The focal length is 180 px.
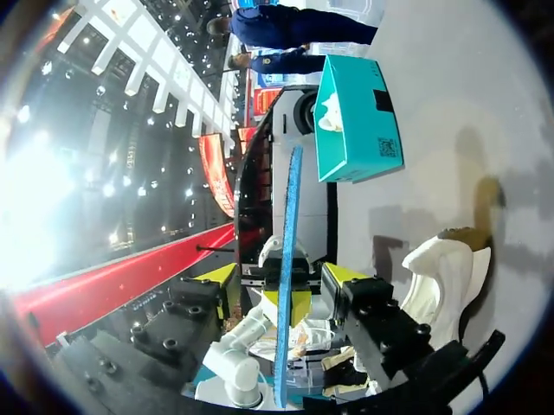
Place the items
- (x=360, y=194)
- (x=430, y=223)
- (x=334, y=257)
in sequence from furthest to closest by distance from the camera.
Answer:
(x=334, y=257) → (x=360, y=194) → (x=430, y=223)

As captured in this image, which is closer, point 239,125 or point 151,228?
point 151,228

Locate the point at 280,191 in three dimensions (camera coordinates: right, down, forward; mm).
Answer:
(-13, -109, 2670)

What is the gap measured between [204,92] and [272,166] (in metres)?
6.24

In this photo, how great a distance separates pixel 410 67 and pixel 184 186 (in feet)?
22.76

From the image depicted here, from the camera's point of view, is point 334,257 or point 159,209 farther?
point 159,209

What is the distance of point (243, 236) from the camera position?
280.1cm

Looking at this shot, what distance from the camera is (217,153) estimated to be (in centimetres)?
649.8

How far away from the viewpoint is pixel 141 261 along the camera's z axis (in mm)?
4054

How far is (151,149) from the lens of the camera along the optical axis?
4.68m

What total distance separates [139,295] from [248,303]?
390.6cm

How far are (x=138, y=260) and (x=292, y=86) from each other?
19.244 ft

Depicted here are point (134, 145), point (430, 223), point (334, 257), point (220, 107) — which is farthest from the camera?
point (220, 107)

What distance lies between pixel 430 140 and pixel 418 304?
269mm

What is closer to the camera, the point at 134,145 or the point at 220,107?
the point at 134,145

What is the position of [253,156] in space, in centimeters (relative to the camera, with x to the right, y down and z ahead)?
(-42.1, -65.3, 272.1)

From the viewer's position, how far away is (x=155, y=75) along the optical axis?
3.99 m

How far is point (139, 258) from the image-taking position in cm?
400.8

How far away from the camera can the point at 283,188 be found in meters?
2.67

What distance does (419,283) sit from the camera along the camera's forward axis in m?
0.18

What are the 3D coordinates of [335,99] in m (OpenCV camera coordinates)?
(0.162, -0.294, 0.471)

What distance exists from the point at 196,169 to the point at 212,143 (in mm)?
1193

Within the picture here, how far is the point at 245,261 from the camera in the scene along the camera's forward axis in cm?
280.7
